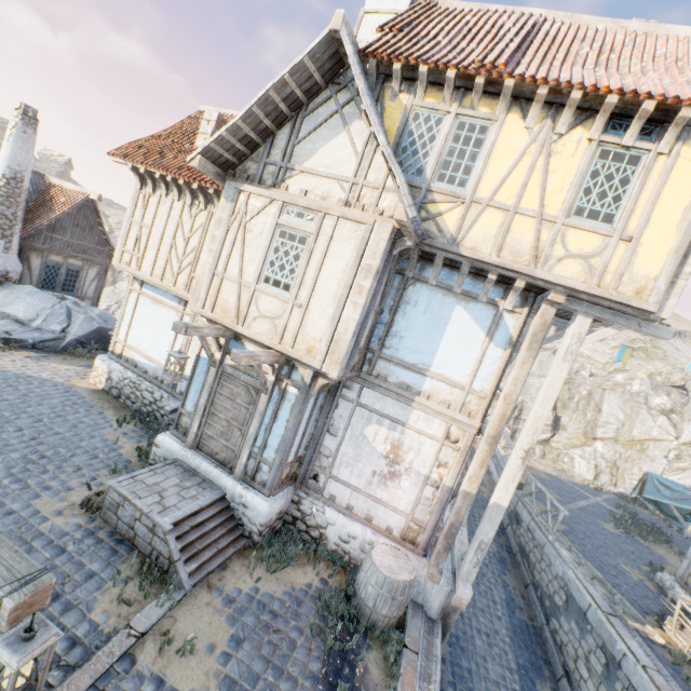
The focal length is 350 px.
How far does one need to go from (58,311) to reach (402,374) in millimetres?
14038

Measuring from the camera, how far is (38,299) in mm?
13523

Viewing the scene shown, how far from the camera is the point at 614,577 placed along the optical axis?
1148cm

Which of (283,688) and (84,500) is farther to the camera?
(84,500)

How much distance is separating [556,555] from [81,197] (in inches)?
931

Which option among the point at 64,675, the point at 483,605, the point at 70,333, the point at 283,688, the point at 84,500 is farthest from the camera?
the point at 70,333

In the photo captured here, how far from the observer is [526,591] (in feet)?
40.3

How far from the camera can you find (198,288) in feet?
25.9

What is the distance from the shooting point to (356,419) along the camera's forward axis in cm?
768

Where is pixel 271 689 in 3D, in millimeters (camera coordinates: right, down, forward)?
(-1034, 4809, 4832)

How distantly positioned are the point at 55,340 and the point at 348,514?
1262 centimetres

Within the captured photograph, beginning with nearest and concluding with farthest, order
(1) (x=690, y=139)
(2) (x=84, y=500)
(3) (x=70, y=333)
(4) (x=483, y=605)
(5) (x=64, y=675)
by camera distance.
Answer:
(5) (x=64, y=675)
(1) (x=690, y=139)
(2) (x=84, y=500)
(4) (x=483, y=605)
(3) (x=70, y=333)

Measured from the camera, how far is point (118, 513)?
20.9ft

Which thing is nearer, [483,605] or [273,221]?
[273,221]

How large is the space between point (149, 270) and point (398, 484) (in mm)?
9001

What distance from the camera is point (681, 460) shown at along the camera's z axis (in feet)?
90.0

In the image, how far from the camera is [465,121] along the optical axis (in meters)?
6.41

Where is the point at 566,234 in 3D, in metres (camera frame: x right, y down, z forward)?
(3.81, -1.91, 5.96)

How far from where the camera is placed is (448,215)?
6512 millimetres

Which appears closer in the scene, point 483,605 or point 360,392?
point 360,392

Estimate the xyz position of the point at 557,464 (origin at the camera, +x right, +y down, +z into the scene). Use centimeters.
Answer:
(2074, 1167, 3378)

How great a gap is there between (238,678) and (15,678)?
357cm

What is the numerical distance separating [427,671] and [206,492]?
16.7 feet
